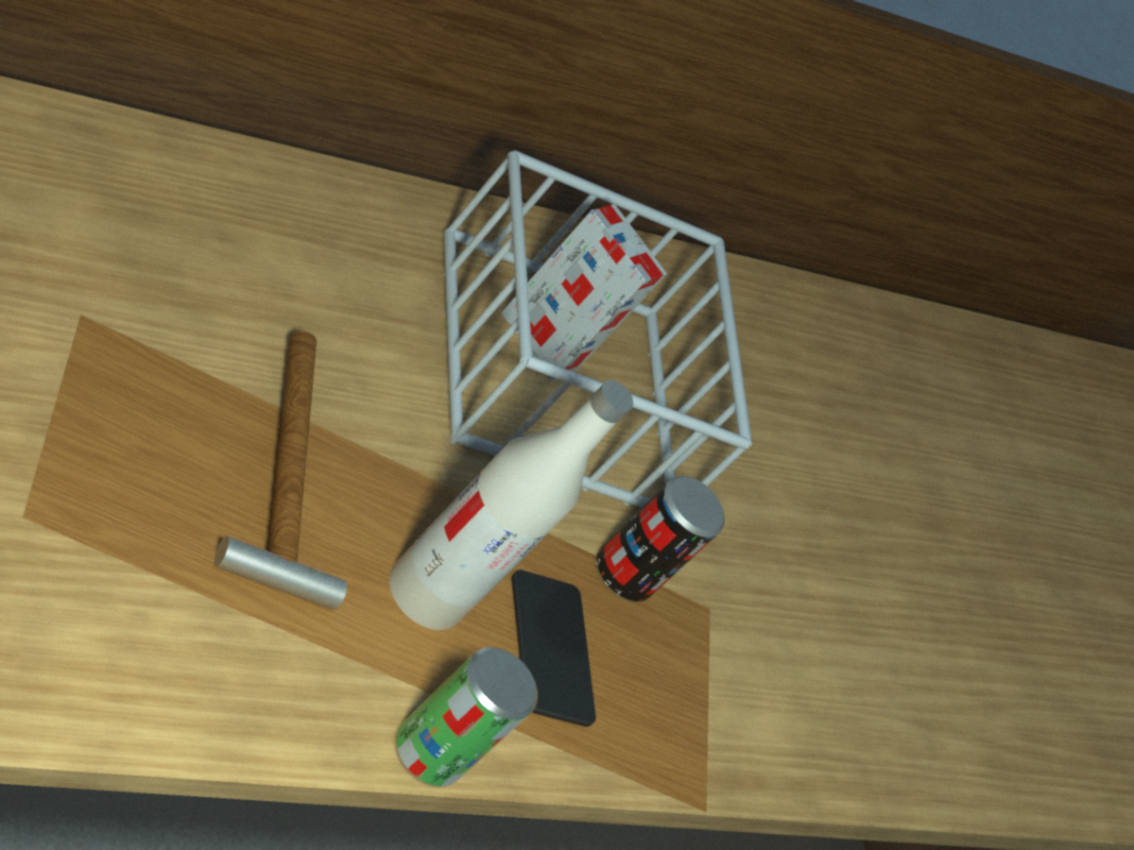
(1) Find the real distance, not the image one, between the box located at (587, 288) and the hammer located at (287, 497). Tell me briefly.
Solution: Going straight from the box located at (587, 288) to the hammer located at (287, 497) covers 0.4 m.
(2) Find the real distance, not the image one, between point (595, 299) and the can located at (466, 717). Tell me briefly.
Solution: Going straight from point (595, 299) to the can located at (466, 717) covers 0.5 m.
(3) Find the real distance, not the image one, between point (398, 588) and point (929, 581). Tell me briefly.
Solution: Going straight from point (398, 588) to point (929, 581) covers 0.7 m.
